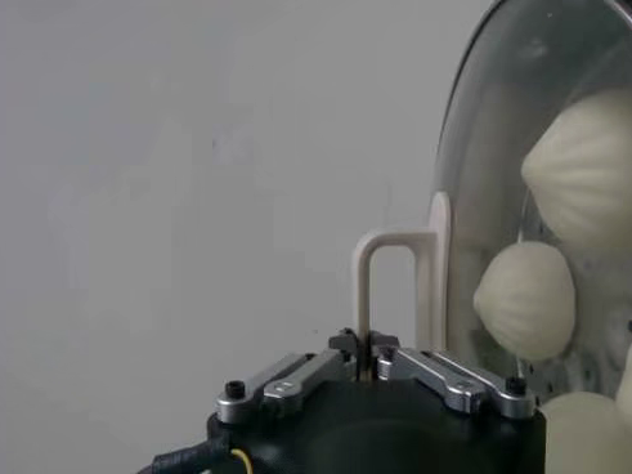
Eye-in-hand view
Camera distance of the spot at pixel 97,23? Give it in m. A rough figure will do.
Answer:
0.52 m
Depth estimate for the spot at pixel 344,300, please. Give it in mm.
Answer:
523 mm
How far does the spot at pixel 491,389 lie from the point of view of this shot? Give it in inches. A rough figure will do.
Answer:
6 in
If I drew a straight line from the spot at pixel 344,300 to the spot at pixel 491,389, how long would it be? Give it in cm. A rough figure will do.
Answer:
37 cm
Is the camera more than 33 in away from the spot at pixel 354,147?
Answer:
No
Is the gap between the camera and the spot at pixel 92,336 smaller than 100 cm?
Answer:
Yes
